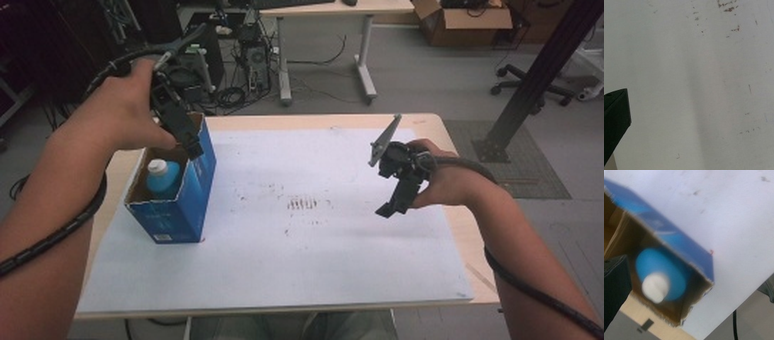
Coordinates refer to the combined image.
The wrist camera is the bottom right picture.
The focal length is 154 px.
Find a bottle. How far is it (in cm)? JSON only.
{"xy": [662, 276], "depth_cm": 18.9}
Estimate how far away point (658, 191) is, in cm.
34.3
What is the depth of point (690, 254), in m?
0.240
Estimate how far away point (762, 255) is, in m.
0.355
